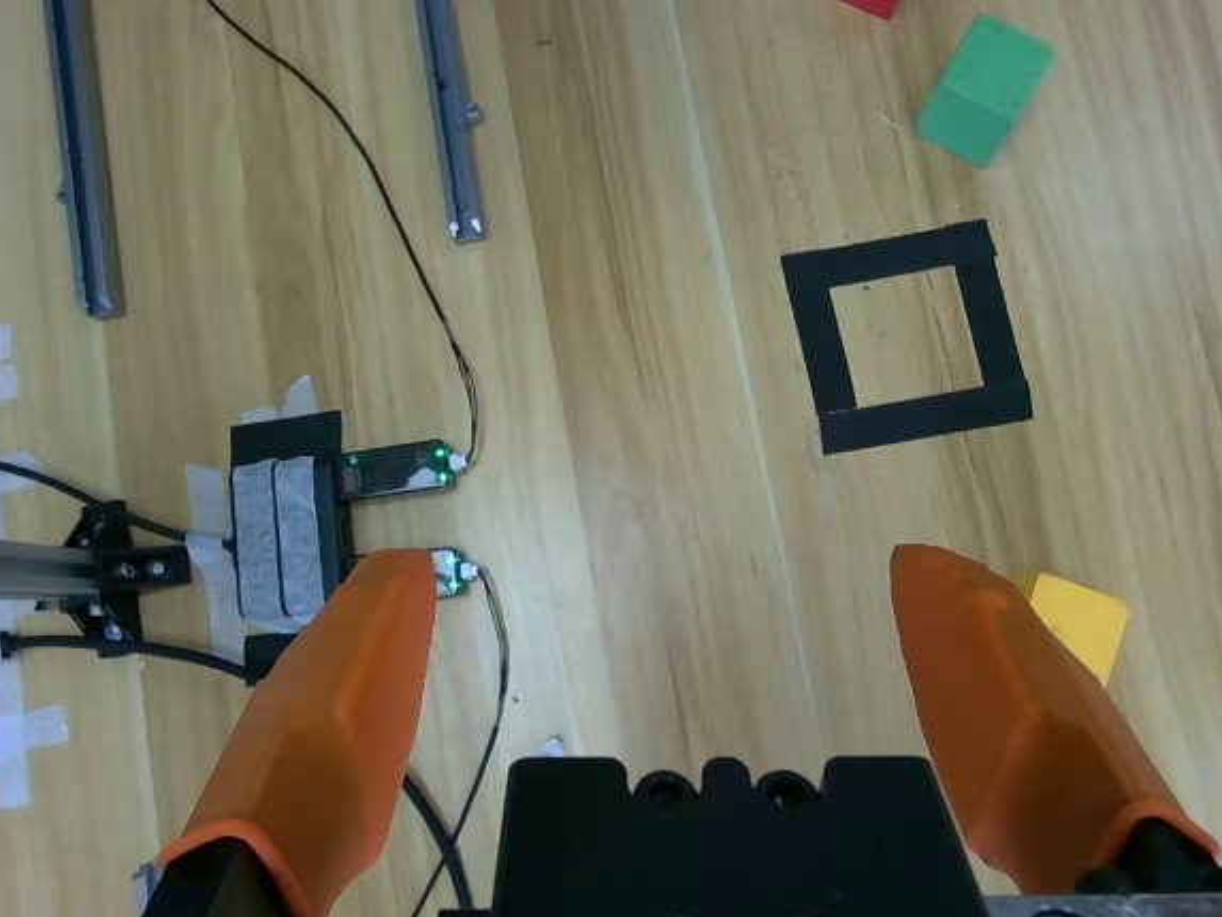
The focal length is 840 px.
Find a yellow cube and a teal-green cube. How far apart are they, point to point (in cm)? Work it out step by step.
Yellow cube: at (1084, 617), depth ≈ 34.8 cm
Teal-green cube: at (984, 94), depth ≈ 37.3 cm
Gap in the image plane ≈ 23.5 cm
Depth gap = 37.3 − 34.8 = 2.5 cm
Distance = √(gap in the image plane² + depth gap²) = √(23.5² + 2.5²) = 23.6 cm
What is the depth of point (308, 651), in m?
0.111
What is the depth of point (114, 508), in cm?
40.0
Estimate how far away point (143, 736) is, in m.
0.397
